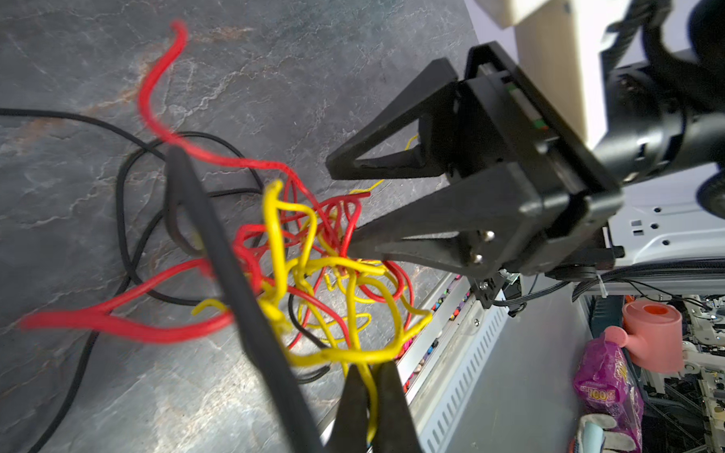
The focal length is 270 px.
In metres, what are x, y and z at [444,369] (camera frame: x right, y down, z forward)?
(0.096, 0.156, 0.317)

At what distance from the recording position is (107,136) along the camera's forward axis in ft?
0.547

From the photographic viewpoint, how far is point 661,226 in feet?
0.928

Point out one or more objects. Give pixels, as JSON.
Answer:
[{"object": "thin black cable", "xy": [243, 288]}, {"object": "yellow cable", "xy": [354, 354]}]

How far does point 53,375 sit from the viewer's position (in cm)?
13.9

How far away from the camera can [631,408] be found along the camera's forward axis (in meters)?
0.505

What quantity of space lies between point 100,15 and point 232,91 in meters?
0.080

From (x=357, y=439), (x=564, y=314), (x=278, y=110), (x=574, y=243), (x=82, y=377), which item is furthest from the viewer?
(x=564, y=314)

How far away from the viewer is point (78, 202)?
0.154 metres

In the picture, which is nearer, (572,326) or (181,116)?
(181,116)

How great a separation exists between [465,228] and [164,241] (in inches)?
7.11

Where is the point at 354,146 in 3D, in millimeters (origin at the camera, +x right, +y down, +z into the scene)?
(-4, -40, 145)

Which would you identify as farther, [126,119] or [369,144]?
[126,119]

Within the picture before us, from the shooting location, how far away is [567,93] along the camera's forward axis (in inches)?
3.90

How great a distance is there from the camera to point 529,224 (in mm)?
92

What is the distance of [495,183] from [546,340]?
55.1 cm

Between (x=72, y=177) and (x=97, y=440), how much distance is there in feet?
0.433

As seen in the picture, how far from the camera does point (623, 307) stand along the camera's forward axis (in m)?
0.656
